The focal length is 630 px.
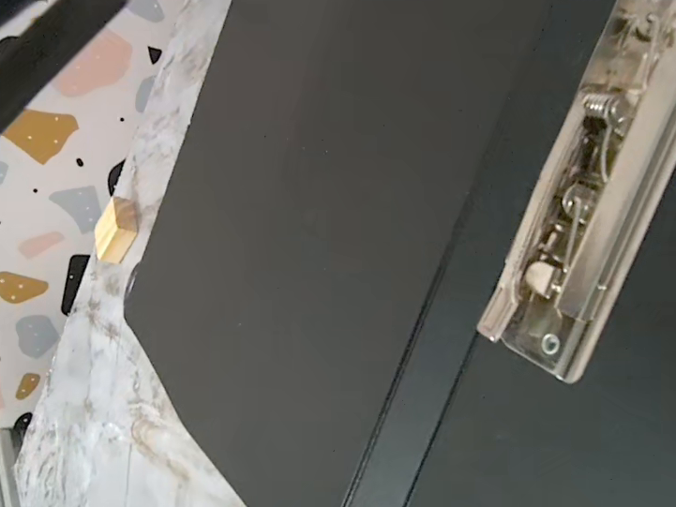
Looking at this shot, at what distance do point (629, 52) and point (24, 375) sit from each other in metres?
0.55

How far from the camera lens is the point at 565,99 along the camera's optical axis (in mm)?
179

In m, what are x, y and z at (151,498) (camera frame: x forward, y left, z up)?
(0.331, 0.096, -0.121)

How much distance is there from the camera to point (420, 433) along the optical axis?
0.634 feet

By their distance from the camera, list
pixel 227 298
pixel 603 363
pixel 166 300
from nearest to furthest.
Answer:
1. pixel 603 363
2. pixel 227 298
3. pixel 166 300

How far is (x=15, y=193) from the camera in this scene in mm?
507

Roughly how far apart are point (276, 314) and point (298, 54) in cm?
11.8

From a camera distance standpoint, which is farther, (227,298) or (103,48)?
(103,48)

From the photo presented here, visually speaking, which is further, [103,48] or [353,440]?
[103,48]

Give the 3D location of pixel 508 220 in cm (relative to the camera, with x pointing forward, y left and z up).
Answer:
(18.5, -5.1, 0.9)

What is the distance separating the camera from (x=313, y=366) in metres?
0.24

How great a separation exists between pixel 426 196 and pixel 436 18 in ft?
0.21

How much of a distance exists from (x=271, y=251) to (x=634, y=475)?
0.595ft

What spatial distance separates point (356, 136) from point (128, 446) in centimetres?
22.3

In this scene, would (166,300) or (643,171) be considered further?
(166,300)

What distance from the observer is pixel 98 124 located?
51.6 centimetres

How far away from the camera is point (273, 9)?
0.34 meters

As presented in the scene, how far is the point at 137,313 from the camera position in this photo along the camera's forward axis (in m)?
0.39

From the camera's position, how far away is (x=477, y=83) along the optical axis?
20.7 centimetres

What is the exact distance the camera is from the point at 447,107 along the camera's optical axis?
216 mm

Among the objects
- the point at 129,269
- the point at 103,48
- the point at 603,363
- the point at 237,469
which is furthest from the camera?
the point at 103,48

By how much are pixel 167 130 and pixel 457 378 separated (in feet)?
0.96

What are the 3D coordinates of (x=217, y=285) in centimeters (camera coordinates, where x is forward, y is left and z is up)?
(32.0, 5.9, -1.6)
